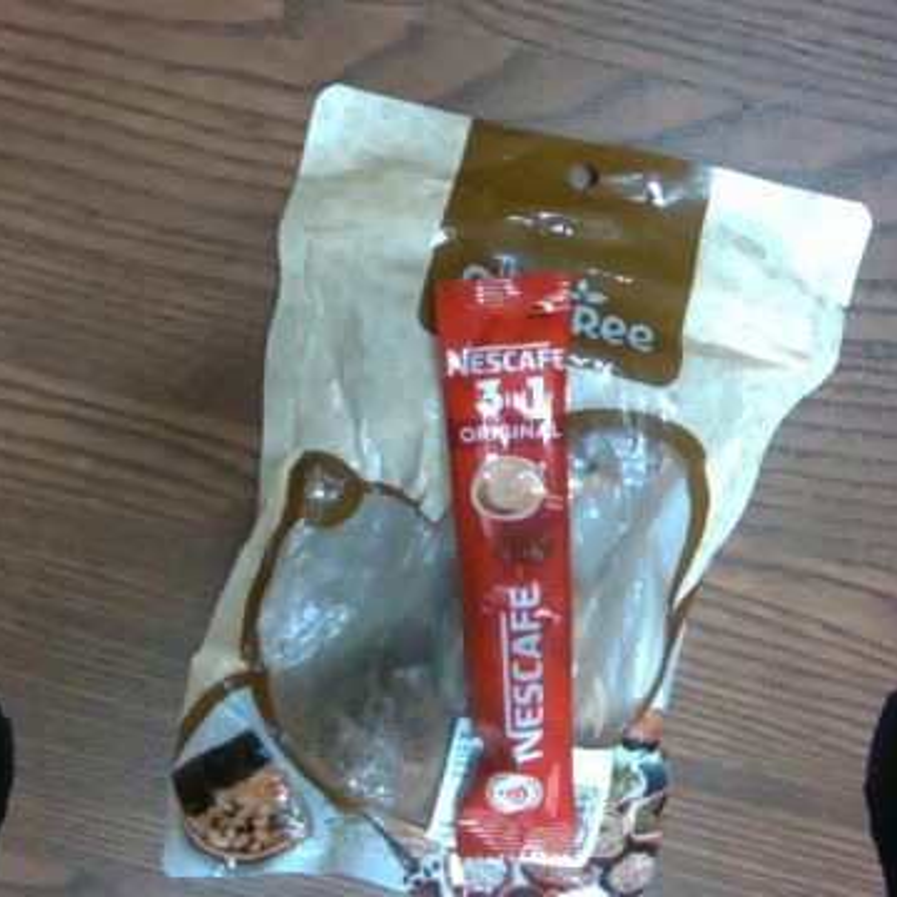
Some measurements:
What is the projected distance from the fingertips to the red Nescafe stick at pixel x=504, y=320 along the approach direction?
12.4 cm

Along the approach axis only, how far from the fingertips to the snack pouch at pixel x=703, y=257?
14.7 cm

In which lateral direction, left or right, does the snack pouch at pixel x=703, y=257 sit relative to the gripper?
right

